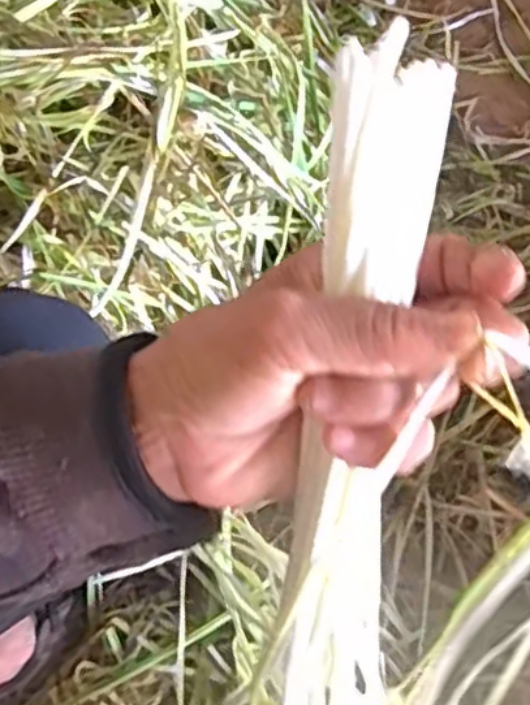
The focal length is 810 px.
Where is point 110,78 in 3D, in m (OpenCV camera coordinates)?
(-0.114, -0.203, 0.574)

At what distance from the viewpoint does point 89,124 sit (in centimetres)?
57.5

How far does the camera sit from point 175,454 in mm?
260

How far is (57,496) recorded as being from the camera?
0.896ft

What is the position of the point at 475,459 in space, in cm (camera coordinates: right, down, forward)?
(18.7, 8.8, 74.7)

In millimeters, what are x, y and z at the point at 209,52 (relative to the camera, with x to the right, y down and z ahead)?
(-45, -244, 626)

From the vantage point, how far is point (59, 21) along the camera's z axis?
57.4 cm

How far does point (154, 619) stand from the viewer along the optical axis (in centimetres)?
70.0

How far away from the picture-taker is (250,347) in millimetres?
233

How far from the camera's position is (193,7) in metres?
0.66

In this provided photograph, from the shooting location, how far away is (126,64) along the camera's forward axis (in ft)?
1.90

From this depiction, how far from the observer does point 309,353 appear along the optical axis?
9.08 inches

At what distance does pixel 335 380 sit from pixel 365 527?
0.06 metres
